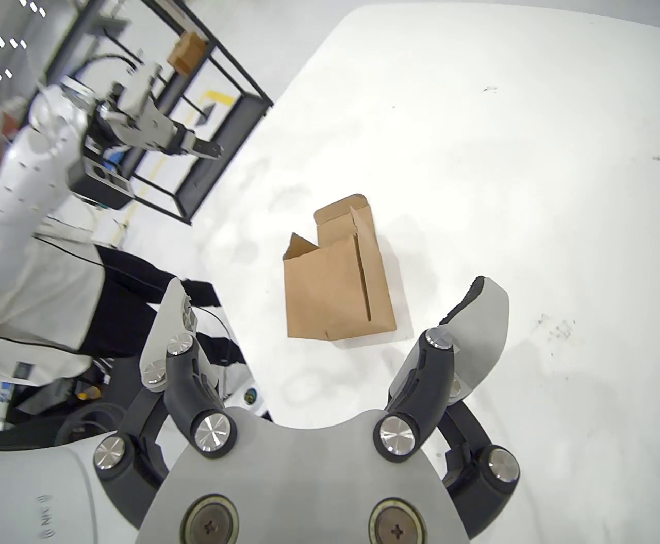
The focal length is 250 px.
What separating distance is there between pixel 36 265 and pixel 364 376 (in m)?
0.769

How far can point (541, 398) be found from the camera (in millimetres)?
175

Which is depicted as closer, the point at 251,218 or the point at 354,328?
the point at 354,328

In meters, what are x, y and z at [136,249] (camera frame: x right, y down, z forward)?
(-1.468, -0.143, 2.119)

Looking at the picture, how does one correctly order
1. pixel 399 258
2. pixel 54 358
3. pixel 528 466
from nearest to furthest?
pixel 528 466
pixel 399 258
pixel 54 358

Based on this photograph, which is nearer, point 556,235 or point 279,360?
point 556,235

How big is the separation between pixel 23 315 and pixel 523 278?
938 millimetres

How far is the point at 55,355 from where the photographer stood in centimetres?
61.7

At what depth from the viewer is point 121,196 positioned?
30.6 cm

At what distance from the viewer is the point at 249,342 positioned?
37.1 cm

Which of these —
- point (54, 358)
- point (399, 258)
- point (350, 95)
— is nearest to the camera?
point (399, 258)

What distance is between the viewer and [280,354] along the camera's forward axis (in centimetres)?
33.1

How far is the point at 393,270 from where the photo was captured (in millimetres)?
275

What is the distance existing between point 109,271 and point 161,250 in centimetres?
126.3

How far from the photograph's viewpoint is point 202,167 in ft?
4.651

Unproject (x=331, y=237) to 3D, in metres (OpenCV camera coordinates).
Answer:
(0.026, -0.037, 0.334)

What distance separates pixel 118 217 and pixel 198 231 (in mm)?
2690

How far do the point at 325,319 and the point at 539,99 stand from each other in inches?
12.62

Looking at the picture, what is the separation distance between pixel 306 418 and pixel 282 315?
128mm

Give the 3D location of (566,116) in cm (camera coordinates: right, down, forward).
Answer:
(24.8, -14.5, 21.3)

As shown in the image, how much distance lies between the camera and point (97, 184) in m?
0.281

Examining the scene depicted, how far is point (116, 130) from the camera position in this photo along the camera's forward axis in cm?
30.1
